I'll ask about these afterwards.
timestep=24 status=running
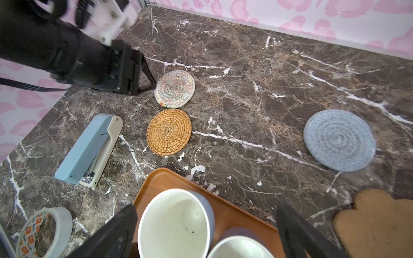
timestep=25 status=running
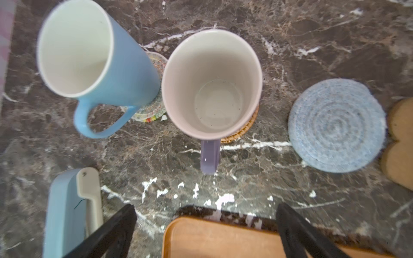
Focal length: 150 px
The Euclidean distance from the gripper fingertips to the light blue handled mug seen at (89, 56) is 20.3 centimeters.
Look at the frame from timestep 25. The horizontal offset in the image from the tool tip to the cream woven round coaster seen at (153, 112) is 7.7 centimeters to the left.
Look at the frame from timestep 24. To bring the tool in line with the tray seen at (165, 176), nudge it left.
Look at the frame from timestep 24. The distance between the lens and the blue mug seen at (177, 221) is 24.2 centimeters.
